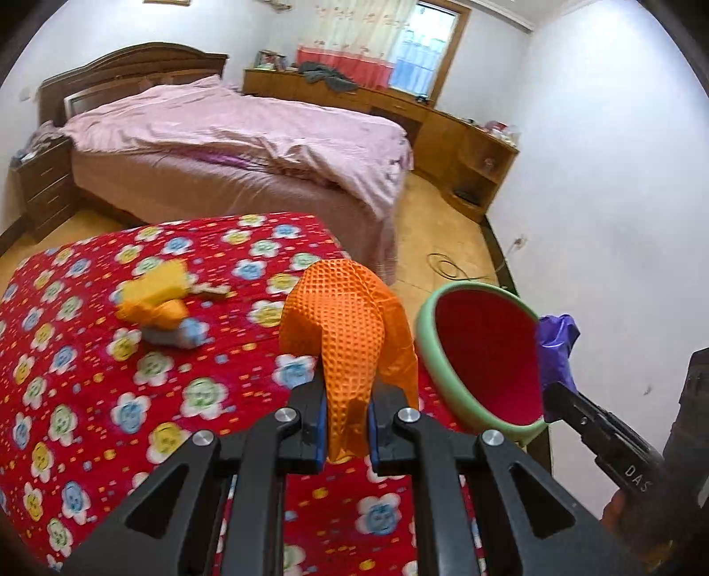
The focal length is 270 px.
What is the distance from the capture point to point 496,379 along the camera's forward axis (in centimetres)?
43.7

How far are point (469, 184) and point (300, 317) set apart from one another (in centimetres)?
274.2

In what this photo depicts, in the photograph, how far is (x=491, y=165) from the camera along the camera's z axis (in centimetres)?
211.5

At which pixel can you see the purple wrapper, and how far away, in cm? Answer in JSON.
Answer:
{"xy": [556, 350], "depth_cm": 14.2}

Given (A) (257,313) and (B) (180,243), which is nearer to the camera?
(A) (257,313)

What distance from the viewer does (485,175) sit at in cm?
206.4

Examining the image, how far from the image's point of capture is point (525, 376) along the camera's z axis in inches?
14.64

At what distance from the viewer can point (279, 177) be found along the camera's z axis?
0.781m

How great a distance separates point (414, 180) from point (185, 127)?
2280mm

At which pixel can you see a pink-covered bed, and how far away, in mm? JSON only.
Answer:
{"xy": [230, 146], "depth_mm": 775}

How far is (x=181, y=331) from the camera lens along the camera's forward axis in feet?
0.685

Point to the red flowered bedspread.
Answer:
[88,399]

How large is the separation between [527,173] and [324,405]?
2160 mm

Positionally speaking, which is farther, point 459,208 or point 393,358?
point 459,208

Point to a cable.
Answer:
[448, 268]

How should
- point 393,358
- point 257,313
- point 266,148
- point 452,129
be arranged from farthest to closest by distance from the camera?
1. point 452,129
2. point 266,148
3. point 257,313
4. point 393,358

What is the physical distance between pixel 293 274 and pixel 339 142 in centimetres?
67.7

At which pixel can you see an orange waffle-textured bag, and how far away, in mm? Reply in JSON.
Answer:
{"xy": [347, 319], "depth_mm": 111}

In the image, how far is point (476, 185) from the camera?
2302mm

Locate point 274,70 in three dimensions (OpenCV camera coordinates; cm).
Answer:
(-93.3, -270.6, 239.4)

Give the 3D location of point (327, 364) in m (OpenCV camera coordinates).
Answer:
(-0.008, 0.026, 0.096)

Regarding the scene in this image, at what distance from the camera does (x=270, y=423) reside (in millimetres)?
71
